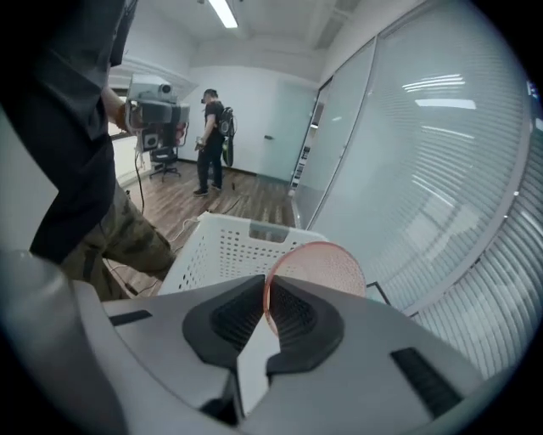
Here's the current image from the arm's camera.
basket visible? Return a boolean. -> true
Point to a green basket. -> no green basket in view
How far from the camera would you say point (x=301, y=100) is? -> 7.2 feet
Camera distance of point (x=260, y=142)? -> 9.0 feet
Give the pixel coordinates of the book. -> no book visible
